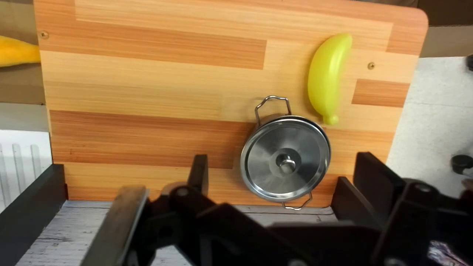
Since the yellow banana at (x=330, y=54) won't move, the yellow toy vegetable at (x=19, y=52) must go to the right in the image to meet it.
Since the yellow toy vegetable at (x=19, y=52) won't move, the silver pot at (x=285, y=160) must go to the left in the image to meet it.
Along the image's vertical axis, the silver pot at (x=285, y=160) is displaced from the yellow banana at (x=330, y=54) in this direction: down.
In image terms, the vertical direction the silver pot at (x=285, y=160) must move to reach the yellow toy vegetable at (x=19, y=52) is up.
